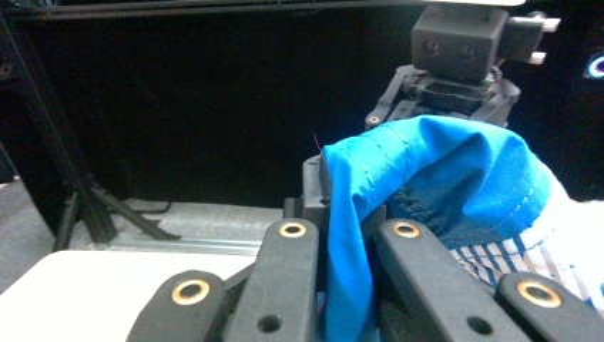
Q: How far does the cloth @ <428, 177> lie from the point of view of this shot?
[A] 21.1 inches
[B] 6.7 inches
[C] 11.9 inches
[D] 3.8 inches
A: [D]
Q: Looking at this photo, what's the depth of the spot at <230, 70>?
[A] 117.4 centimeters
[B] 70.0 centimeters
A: [A]
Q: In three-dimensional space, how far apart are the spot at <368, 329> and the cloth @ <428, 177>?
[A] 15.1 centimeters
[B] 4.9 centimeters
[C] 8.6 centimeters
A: [B]
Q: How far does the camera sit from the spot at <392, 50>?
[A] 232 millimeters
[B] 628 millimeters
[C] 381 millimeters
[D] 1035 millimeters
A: [D]
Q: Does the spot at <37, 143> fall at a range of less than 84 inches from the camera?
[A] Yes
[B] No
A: [A]
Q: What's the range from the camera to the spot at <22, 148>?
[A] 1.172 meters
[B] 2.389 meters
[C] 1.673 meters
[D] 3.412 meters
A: [A]
